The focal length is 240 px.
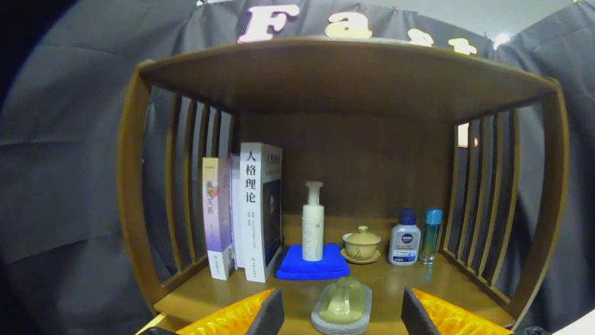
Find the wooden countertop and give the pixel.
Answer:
(402, 283)

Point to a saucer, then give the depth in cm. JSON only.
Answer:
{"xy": [369, 260], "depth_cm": 44.3}

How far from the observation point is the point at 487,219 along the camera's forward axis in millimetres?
309

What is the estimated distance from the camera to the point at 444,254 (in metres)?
0.46

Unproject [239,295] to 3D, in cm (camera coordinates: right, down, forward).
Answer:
(-10.3, 22.4, 33.1)

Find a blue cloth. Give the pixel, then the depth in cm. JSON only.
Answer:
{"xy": [312, 267], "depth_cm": 40.1}

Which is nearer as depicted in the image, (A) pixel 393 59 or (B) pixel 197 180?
(A) pixel 393 59

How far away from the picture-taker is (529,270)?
0.576 feet

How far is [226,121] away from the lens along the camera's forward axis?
56.0 cm

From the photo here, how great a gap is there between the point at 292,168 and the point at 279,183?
60 millimetres

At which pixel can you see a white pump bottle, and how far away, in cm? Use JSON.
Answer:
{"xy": [314, 224], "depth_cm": 45.2}

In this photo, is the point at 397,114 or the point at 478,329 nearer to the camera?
the point at 478,329

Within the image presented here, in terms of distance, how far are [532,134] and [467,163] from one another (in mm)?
740

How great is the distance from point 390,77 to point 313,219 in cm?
31.4

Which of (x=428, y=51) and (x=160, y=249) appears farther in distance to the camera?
(x=160, y=249)

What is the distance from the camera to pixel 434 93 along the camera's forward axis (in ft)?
1.03

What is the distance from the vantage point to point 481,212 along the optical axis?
340mm

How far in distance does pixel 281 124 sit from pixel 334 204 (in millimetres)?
245

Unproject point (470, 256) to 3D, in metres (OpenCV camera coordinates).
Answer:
(0.321, 0.187, 0.345)

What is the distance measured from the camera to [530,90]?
7.54 inches

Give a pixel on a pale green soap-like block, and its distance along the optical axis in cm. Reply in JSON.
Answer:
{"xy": [342, 300], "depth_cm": 25.0}

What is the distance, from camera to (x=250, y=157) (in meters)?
0.38
